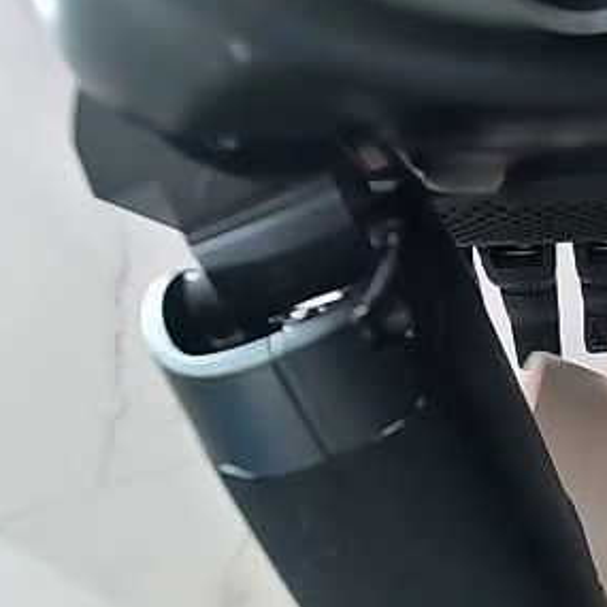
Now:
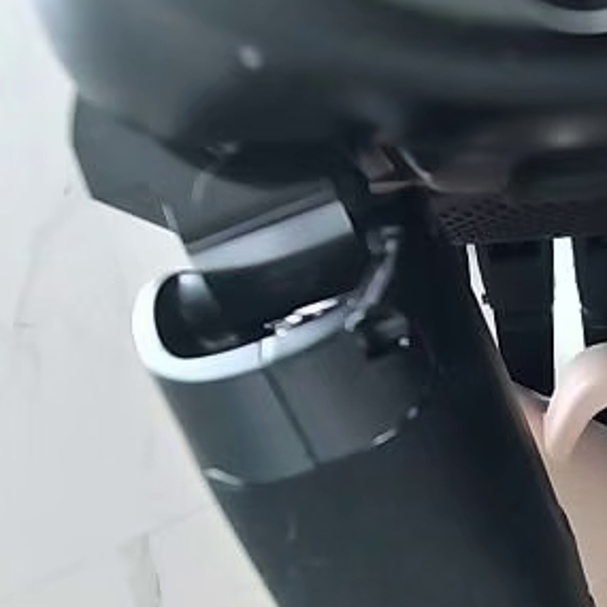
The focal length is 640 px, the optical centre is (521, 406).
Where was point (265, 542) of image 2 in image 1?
on the gripper
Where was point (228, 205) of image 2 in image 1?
on the gripper
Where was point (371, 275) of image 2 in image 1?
moved
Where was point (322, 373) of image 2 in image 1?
moved
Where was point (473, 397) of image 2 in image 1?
on the gripper
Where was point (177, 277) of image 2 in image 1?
on the gripper
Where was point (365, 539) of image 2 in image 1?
on the gripper
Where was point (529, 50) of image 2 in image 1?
on the gripper
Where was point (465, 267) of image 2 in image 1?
on the gripper
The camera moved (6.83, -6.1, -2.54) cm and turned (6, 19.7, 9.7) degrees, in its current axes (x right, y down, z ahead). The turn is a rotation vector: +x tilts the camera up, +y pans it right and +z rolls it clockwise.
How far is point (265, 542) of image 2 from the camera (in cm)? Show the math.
Same point in image 1: it moves with the camera, so can't triangulate
Depth ≈ 6.7 cm
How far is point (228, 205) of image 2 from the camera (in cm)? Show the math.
Same point in image 1: it moves with the camera, so can't triangulate
Depth ≈ 6.0 cm
